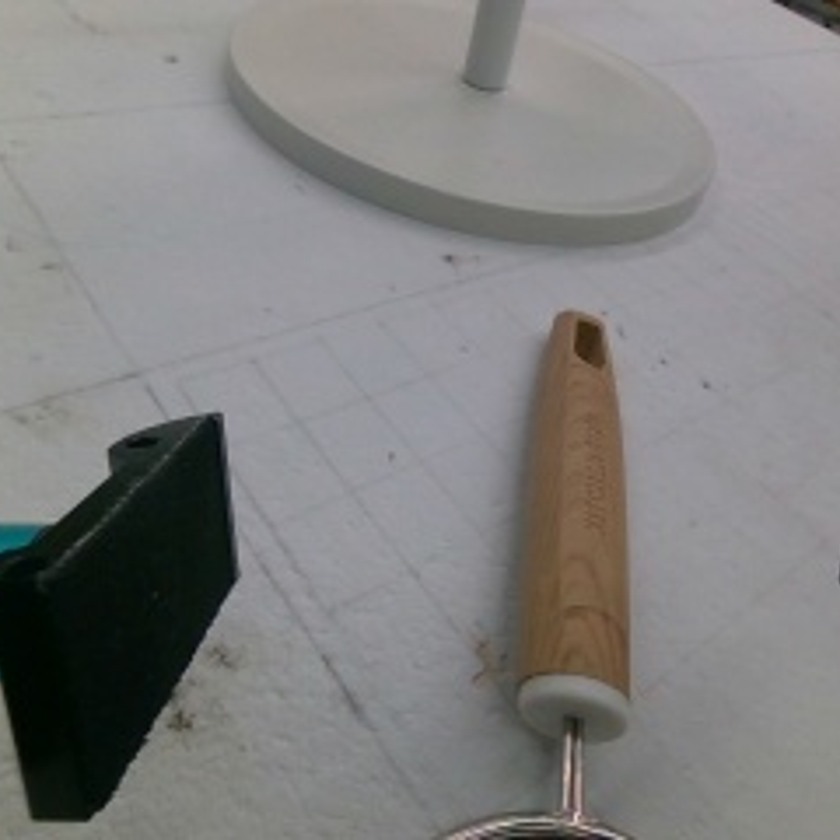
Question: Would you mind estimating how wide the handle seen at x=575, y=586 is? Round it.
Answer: 2 cm

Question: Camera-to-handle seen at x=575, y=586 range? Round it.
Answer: 15 cm

